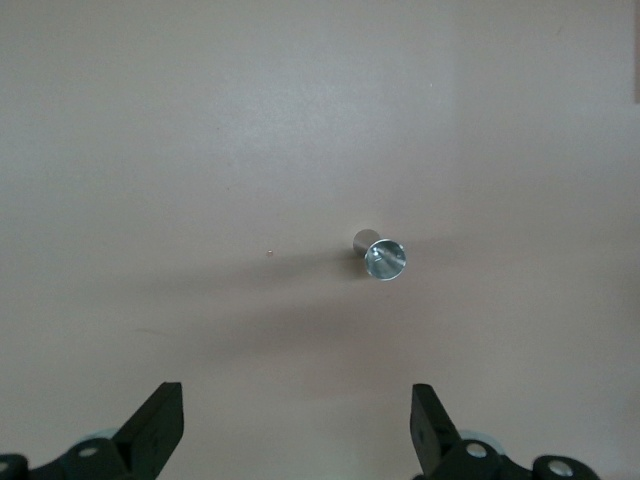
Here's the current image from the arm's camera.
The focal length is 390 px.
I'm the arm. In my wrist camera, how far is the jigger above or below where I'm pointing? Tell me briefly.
2.0 centimeters up.
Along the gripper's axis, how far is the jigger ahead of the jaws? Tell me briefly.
28.7 centimeters in the pointing direction.
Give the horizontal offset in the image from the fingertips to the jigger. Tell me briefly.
8.1 centimeters right to line up with the jigger.
